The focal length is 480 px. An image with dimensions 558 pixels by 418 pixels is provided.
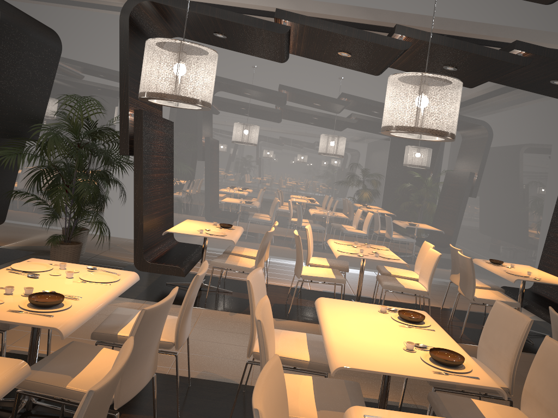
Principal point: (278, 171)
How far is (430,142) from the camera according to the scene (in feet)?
26.1

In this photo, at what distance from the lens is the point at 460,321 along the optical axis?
5848 millimetres

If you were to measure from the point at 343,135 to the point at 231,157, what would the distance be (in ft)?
6.21

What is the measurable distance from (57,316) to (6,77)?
13.3 feet

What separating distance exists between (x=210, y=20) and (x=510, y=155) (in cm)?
551

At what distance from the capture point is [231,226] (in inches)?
235

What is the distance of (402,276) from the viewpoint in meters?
5.79

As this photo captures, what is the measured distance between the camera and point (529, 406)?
8.19 ft

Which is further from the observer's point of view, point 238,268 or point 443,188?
point 443,188

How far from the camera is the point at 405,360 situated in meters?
2.34

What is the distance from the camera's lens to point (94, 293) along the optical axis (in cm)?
271

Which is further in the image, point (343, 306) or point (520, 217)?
point (520, 217)

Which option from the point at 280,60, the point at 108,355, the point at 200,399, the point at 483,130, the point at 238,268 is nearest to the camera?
the point at 108,355

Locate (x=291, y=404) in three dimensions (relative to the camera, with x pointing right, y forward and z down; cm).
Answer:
(6, 228, 111)

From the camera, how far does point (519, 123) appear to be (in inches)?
313

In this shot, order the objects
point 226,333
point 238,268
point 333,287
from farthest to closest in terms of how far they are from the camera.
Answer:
point 333,287, point 238,268, point 226,333

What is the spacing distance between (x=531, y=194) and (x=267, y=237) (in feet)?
16.8

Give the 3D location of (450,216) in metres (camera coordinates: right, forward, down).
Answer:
(2.84, 7.97, 0.75)

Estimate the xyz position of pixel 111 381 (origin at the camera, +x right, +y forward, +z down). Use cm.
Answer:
(-51, 148, 65)

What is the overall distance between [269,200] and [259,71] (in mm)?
2153

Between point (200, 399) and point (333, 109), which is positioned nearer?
point (200, 399)

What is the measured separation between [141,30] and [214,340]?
346 cm

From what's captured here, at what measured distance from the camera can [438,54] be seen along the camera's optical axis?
528cm
